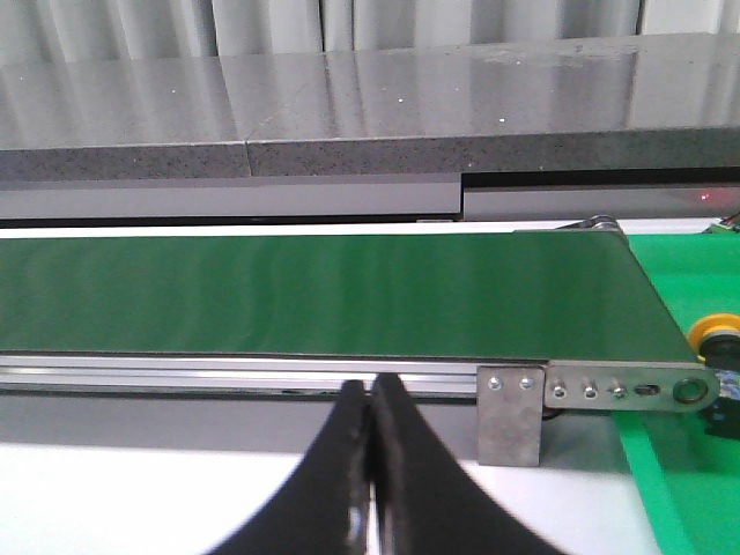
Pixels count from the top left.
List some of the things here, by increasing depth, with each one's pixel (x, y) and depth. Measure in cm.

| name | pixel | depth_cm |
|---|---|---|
| metal bracket | [591, 385] | 28.6 |
| metal bracket | [509, 399] | 29.9 |
| dark green metal panel | [550, 294] | 34.5 |

